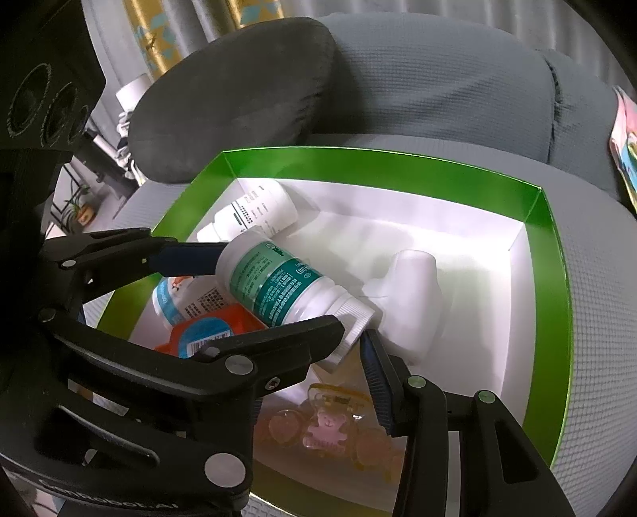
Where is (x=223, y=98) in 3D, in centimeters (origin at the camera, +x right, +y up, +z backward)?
(-11.2, 20.8, -22.5)

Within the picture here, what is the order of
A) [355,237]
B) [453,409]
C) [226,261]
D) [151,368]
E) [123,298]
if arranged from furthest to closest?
[355,237] → [123,298] → [226,261] → [453,409] → [151,368]

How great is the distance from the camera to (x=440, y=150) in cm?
25.9

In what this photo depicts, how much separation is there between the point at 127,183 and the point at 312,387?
1.377 m

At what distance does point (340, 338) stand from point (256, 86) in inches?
10.40

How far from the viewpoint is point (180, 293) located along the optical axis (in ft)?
0.475

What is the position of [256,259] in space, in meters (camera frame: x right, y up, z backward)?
(-0.029, 0.006, -0.117)

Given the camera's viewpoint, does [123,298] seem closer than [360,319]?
No

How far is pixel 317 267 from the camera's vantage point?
19.2 cm

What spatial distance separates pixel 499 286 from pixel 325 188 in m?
0.160

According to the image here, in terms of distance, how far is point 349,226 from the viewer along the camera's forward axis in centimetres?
20.6

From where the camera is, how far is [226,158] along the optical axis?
20.4cm

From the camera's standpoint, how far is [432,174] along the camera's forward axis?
143 mm

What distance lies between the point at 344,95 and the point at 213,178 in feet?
0.834

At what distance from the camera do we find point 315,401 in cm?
11.1

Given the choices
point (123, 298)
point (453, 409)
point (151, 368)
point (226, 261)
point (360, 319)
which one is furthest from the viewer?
point (123, 298)

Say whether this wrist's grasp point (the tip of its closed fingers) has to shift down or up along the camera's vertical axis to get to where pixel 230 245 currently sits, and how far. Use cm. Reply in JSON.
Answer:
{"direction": "up", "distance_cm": 5.1}

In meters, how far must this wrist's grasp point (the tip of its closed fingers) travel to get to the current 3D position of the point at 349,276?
0.066

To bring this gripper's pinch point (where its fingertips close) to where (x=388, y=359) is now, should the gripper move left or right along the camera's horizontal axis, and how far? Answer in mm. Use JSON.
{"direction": "right", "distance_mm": 26}

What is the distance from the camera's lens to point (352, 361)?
0.114 metres

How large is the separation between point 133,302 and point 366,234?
7.70 inches

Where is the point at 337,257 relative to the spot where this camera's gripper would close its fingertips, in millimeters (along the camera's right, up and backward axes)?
(16, 48, -63)

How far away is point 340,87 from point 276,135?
0.620ft

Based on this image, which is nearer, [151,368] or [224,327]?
[151,368]

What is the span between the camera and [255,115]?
210 mm

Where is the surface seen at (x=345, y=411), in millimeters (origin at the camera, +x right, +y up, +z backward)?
(14, -67, -106)

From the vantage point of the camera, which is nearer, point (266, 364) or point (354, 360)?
point (266, 364)
